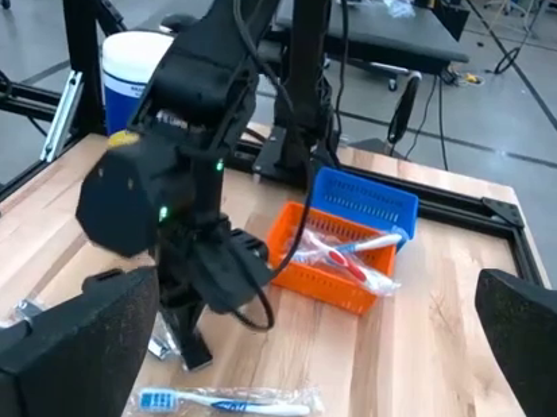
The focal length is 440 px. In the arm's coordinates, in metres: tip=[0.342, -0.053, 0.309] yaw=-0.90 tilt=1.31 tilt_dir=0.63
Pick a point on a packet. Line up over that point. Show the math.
Packet: pixel (345, 258)
Spot straight below the gripper: below the picture
Gap right in the picture ~ 0.114 m
Gap up in the picture ~ 0.311 m
Picture right, in the arm's axes = (cos(yaw), sin(yaw)) = (cos(-0.90), sin(-0.90)) = (0.622, -0.783)
Picture up, in the arm's axes = (-sin(yaw), cos(yaw)) = (0.783, 0.622)
Move = gap right * picture right + gap up * picture up = 0.114 * (0.622, -0.783) + 0.311 * (0.783, 0.622) = (0.314, 0.104) m
New position = tip + move = (0.342, -0.053) + (0.314, 0.104) = (0.656, 0.051) m
Length of the move = sqrt(0.314**2 + 0.104**2) = 0.331 m
Lined up already (within 0.02 m)? 0.331 >= 0.02, so no
